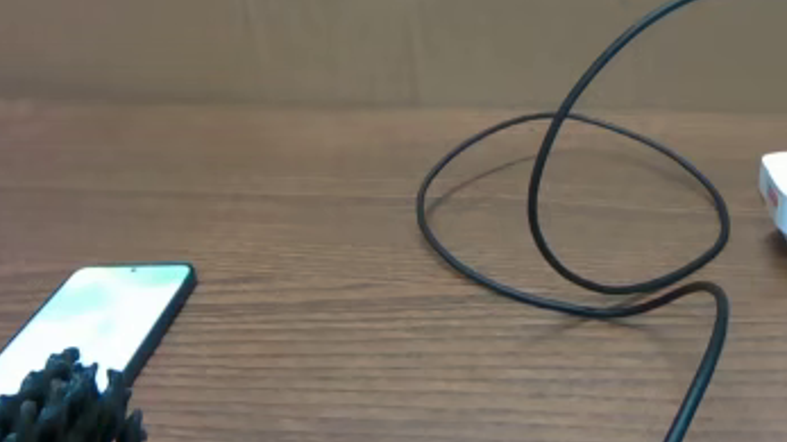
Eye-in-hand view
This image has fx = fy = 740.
Prompt: is the phone more right than the gripper fingers
Return a boolean.
Response: False

Prompt: 0.1 metres forward along the gripper axis — would that still leave it short of the phone? Return a boolean.
Response: True

